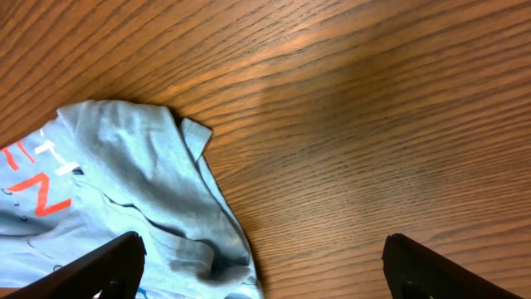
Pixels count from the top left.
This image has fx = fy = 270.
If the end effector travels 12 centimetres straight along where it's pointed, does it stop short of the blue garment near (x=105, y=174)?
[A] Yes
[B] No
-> B
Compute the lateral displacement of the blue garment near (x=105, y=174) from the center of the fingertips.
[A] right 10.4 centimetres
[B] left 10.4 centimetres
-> B
